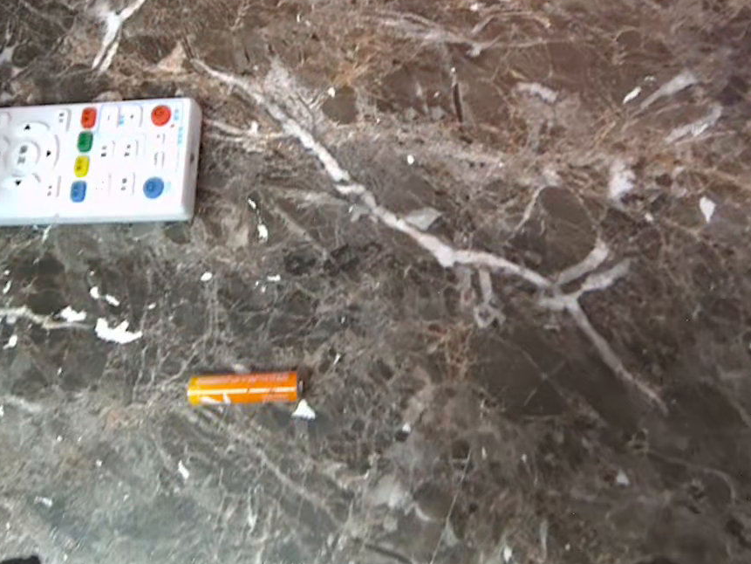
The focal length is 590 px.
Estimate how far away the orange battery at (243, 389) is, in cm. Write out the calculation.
Actual span ~ 4.4 cm
Edge pixels: (187, 392), (300, 386)
Apparent span = sqrt((300 - 187)**2 + (392 - 386)**2) = 113 px
Distance from the camera = focal length * actual span / apparent span = 590 * 4.4 / 113 = 23.0 cm
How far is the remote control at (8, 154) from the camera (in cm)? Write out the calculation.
Actual span ~ 5.1 cm
Edge pixels: (7, 106), (10, 224)
Apparent span = sqrt((10 - 7)**2 + (224 - 106)**2) = 118 px
Distance from the camera = focal length * actual span / apparent span = 590 * 5.1 / 118 = 25.5 cm
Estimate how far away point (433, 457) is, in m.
0.21
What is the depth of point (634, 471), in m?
0.20
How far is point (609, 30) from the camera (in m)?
0.24
